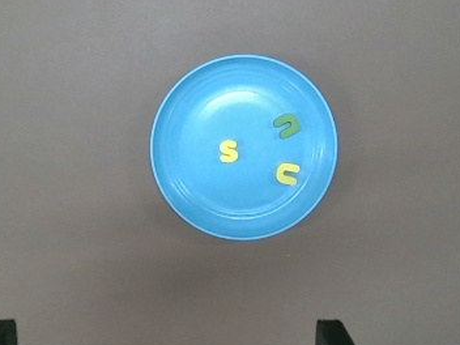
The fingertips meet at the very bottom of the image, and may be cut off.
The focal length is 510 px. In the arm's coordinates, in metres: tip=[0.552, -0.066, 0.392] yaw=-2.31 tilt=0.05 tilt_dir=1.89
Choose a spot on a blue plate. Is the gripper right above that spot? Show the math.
Blue plate: pixel (243, 143)
Going straight down, the gripper lands at: (200, 148)
Offset right in the picture ≈ 0.047 m
Offset up in the picture ≈ 0.005 m
Picture right, in the arm's axes = (cos(yaw), sin(yaw)) = (cos(-2.31), sin(-2.31)) = (-0.674, -0.739)
Picture up, in the arm's axes = (-sin(yaw), cos(yaw)) = (0.739, -0.674)
Move = offset right * picture right + offset up * picture up = 0.047 * (-0.674, -0.739) + 0.005 * (0.739, -0.674) = (-0.028, -0.038) m
Goal = tip + move = (0.552, -0.066) + (-0.028, -0.038) = (0.524, -0.104) m
Length of the move = sqrt((-0.028)^2 + (-0.038)^2) = 0.047 m
Lined up (within 0.02 m)? 0.047 >= 0.02, so no
